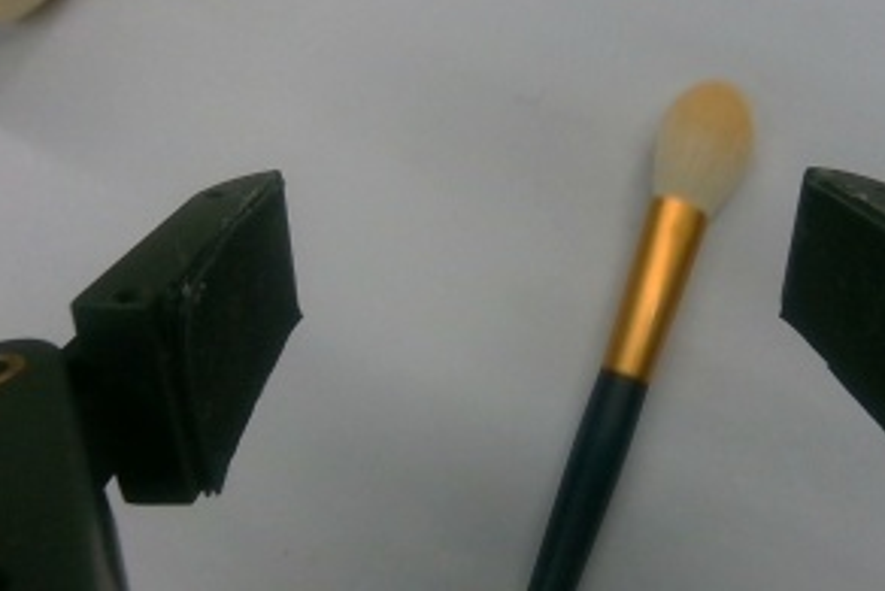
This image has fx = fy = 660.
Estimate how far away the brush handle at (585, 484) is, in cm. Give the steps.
Physical size ≈ 1.1 cm
Opposite edges: (565, 478), (611, 493)
Size in the image = √((611 - 565)² + (493 - 478)²) = 48 px
Distance = focal length × physical size / size in the image = 660 × 1.1 / 48 = 15.1 cm
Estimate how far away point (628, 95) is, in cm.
18.3
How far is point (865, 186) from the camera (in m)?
0.090
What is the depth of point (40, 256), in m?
0.199
